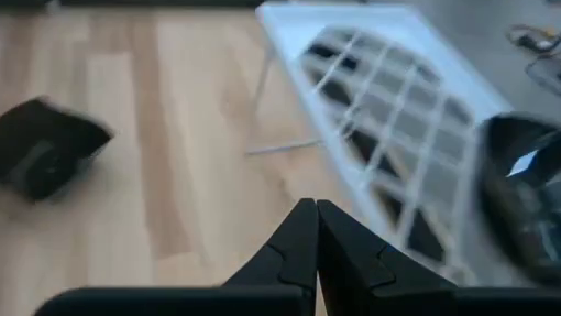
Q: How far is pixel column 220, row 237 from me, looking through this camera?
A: Roughly 305 millimeters.
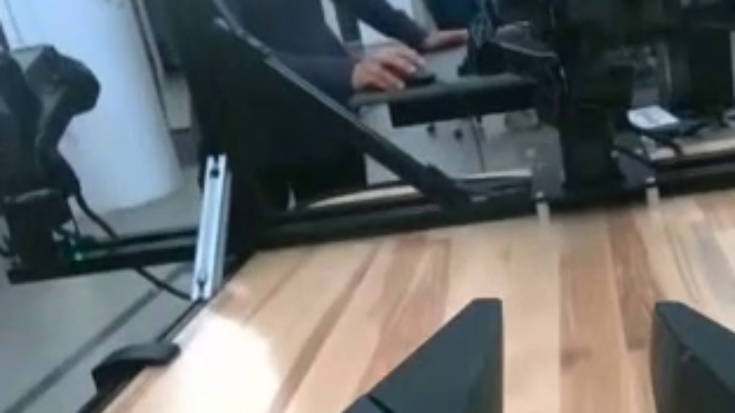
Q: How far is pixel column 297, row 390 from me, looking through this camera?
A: Roughly 467 millimeters.
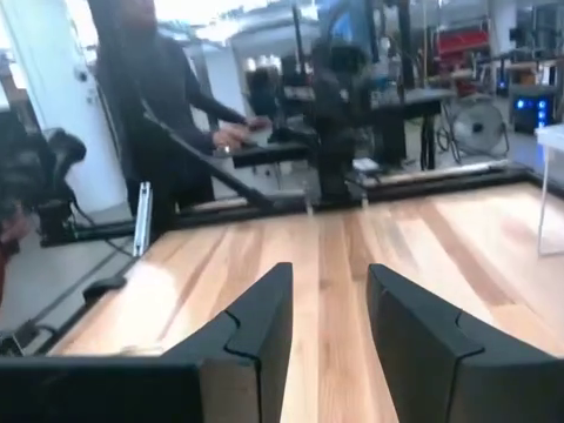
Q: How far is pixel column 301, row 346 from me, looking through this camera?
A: Roughly 359 millimeters.
